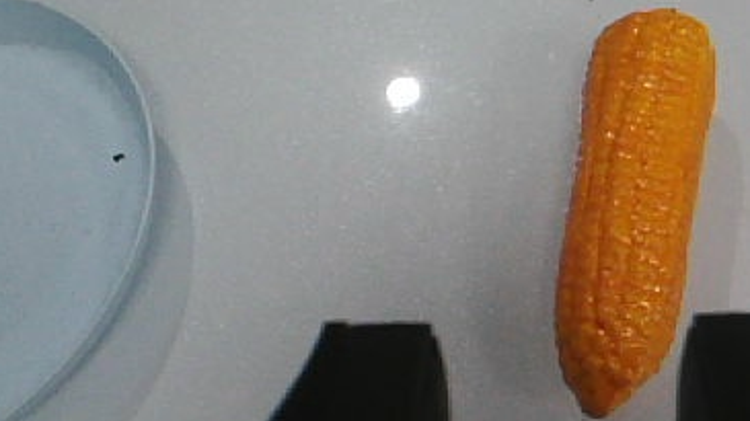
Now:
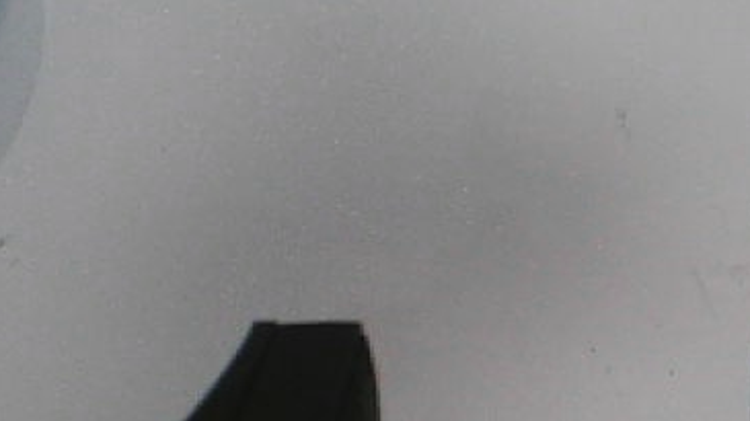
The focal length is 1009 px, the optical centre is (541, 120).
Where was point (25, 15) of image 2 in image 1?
[177, 260]
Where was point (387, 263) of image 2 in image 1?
out of view
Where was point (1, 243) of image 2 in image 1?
out of view
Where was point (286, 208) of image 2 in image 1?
out of view
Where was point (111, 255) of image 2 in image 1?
out of view
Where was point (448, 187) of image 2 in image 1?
out of view
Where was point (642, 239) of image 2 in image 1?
out of view
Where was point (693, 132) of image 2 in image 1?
out of view
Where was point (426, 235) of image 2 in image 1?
out of view
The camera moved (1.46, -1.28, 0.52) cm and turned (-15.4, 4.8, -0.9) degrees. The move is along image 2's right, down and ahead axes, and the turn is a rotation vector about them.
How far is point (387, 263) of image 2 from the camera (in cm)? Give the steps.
Same point in image 1: out of view, so can't triangulate
Depth ≈ 32.2 cm
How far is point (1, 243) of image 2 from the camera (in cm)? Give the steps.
Same point in image 1: out of view, so can't triangulate
Depth ≈ 32.1 cm
